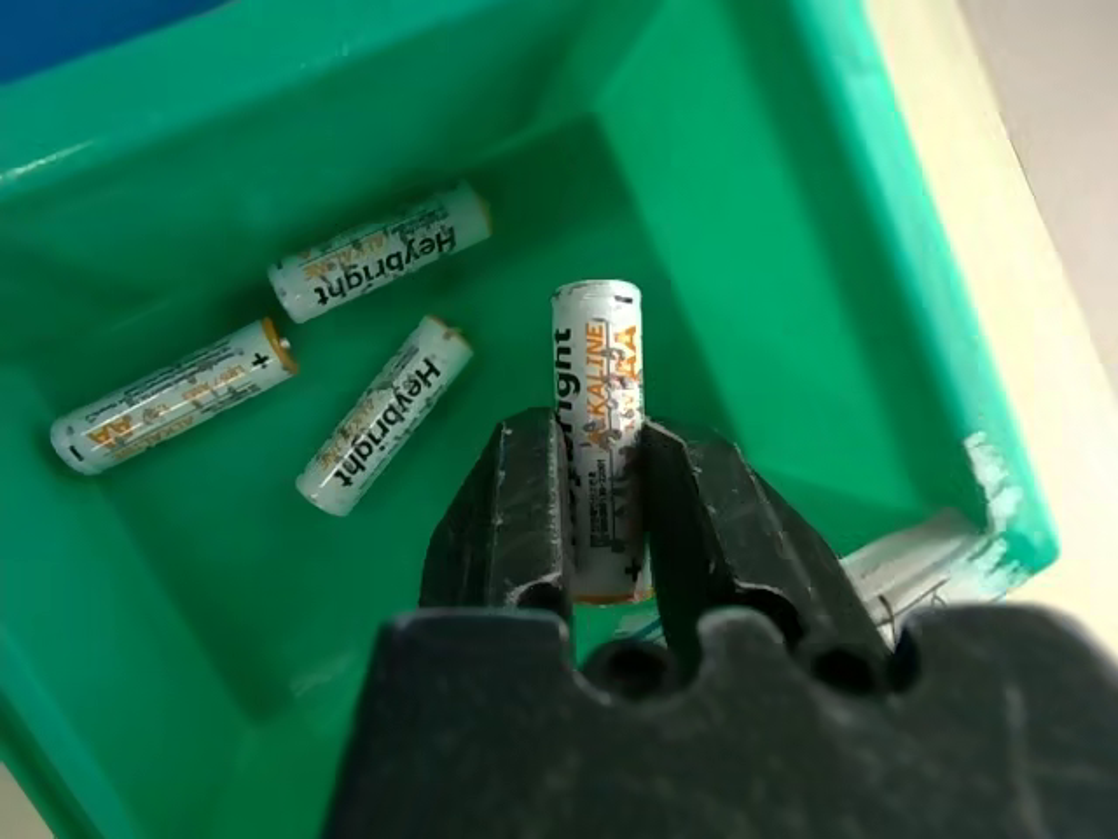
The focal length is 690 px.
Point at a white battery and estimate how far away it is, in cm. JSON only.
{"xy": [596, 437], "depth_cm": 10.0}
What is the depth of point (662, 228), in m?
0.167
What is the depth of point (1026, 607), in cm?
6.4
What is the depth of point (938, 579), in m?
0.109
